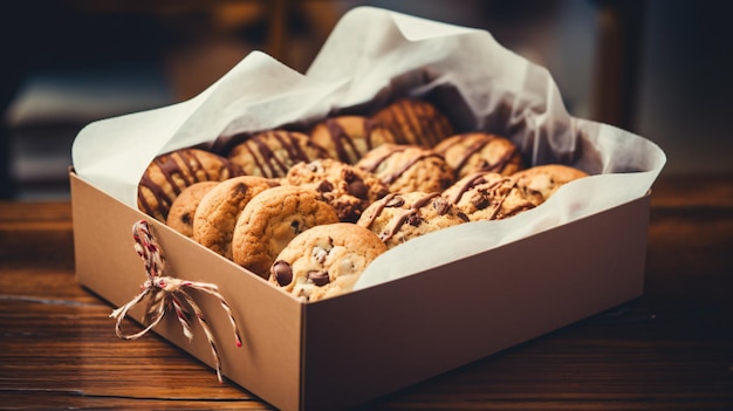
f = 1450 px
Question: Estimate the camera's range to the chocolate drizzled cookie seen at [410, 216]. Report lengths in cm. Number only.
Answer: 89.3

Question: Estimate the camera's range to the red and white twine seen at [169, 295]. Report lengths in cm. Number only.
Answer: 87.8

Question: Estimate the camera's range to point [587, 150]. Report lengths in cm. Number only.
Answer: 104.7

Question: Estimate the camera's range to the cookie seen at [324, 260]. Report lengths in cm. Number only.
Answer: 83.9

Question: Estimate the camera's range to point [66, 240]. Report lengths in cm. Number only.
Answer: 106.0

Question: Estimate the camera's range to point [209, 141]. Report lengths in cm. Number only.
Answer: 101.6

